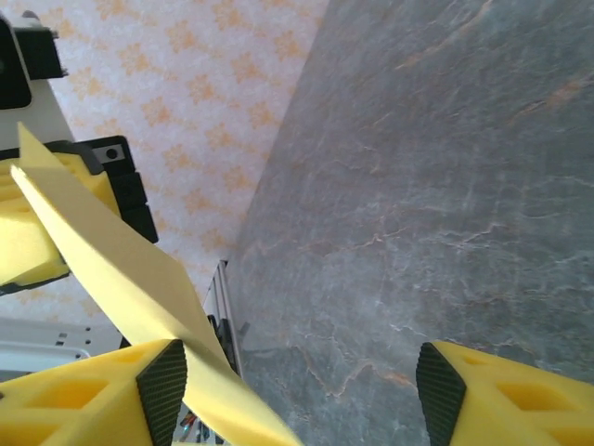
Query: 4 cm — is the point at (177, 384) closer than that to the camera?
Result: no
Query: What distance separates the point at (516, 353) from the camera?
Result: I'd estimate 0.160 m.
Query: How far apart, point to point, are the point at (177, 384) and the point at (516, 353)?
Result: My estimate is 0.146 m.
